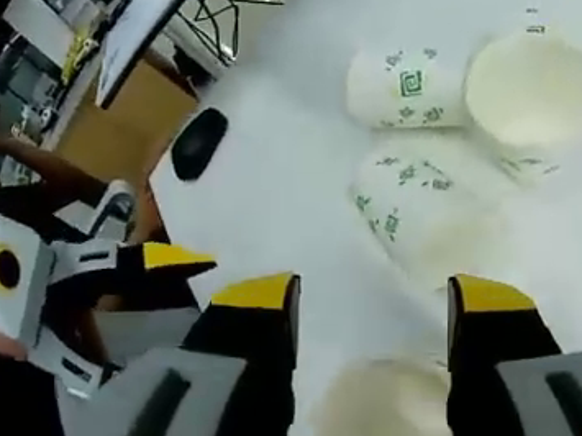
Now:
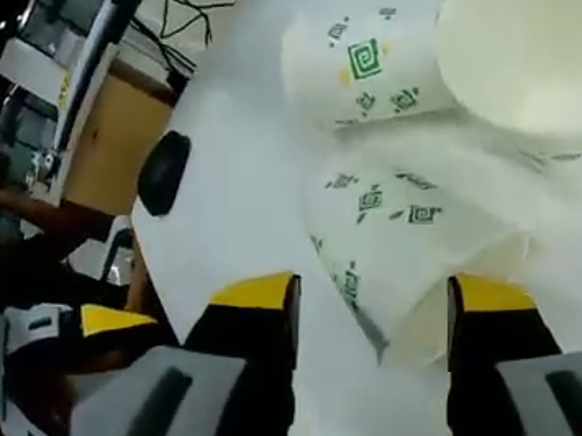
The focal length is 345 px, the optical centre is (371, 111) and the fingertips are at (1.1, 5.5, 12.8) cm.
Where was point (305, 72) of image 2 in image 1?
[364, 85]
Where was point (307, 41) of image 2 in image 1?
[368, 63]
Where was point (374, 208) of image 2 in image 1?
[410, 178]
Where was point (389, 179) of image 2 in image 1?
[420, 164]
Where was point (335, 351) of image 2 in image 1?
[355, 287]
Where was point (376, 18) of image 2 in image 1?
[422, 56]
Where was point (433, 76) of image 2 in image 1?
[458, 103]
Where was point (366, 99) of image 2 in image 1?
[406, 110]
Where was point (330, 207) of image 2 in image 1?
[379, 177]
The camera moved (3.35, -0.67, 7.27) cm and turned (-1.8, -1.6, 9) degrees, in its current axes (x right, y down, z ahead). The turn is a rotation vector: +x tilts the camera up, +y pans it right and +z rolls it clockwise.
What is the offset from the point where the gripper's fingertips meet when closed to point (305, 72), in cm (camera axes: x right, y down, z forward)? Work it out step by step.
In image 1: (364, 85)
Lens distortion: small
Without the rotation = (364, 85) rotated by (1.8, 1.6, -9) degrees = (369, 75)
Shift in x = 369 − 305 = 64 px
Pixels from centre = 369 − 371 = -2 px
Depth = (focal length × move right − pixels from centre × move ahead) / shift = (345 × 3.35 − (-2) × 7.27) / 64 = (1155.75 − (-14.54)) / 64 = 1170.29 / 64 = 18.3 cm
Right of the camera = (x − centre x) × depth / focal length = (305 − 371) × 18.3 / 345 = -3.5 cm
Down from the camera = (y − centre y) × depth / focal length = (72 − 111) × 18.3 / 345 = -2.1 cm
Offset = (right, down, depth) − fingertips = (-3.5, -2.1, 18.3) − (1.1, 5.5, 12.8) = (-4.6, -7.6, 5.5) cm
Would closing now pinch that exact spot? no
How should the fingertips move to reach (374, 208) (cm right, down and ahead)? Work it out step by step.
In image 1: (410, 178)
Lens distortion: small
Without the rotation = (410, 178) rotated by (1.8, 1.6, -9) degrees = (429, 159)
Shift in x = 429 − 374 = 55 px
Pixels from centre = 429 − 371 = 58 px
Depth = (focal length × move right − pixels from centre × move ahead) / shift = (345 × 3.35 − 58 × 7.27) / 55 = (1155.75 − 421.66) / 55 = 734.09 / 55 = 13.3 cm
Right of the camera = (x − centre x) × depth / focal length = (374 − 371) × 13.3 / 345 = 0.1 cm
Down from the camera = (y − centre y) × depth / focal length = (208 − 111) × 13.3 / 345 = 3.7 cm
Offset = (right, down, depth) − fingertips = (0.1, 3.7, 13.3) − (1.1, 5.5, 12.8) = (-1.0, -1.8, 0.5) cm
Would closing now pinch that exact spot? maybe
